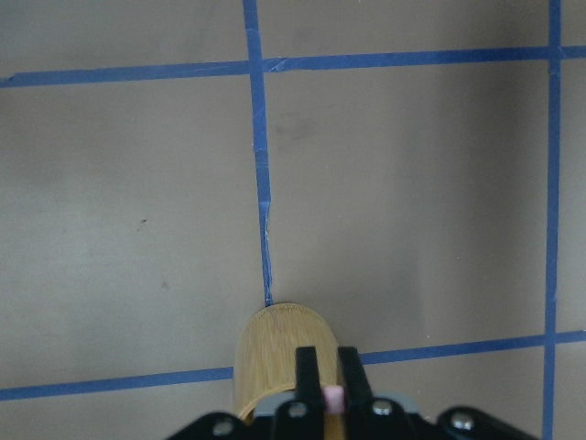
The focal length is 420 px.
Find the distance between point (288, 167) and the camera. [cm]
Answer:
Roughly 32.8 cm.
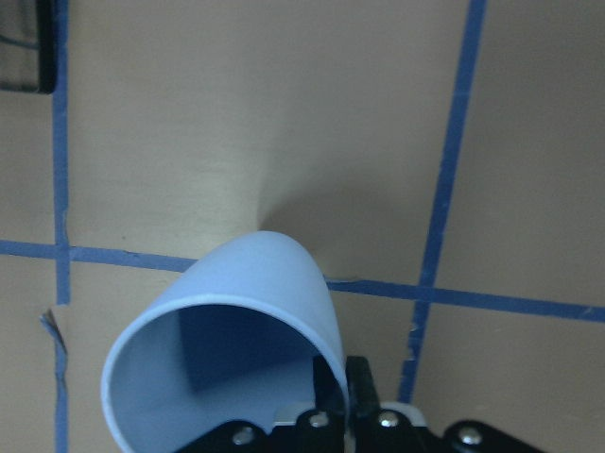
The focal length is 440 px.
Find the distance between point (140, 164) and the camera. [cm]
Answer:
Roughly 29.0 cm.
